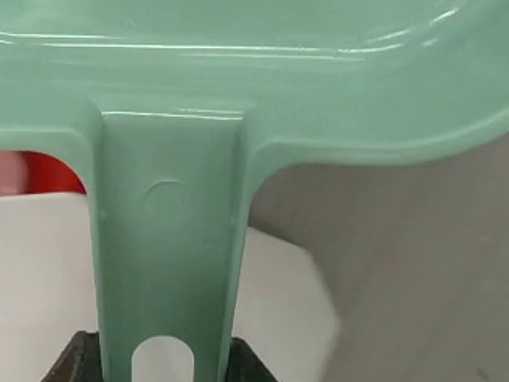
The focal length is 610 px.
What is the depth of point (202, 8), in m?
0.11
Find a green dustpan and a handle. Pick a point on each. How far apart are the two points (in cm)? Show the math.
Green dustpan: pixel (185, 47), depth ≈ 11.2 cm
Handle: pixel (168, 197), depth ≈ 10.7 cm
Gap in the image plane ≈ 2.9 cm
Depth gap = 11.2 - 10.7 = 0.5 cm
Total distance = √(gap in the image plane² + depth gap²) = √(2.9² + 0.5²) = 2.9 cm
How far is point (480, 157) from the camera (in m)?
0.42
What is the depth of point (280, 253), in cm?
47.2
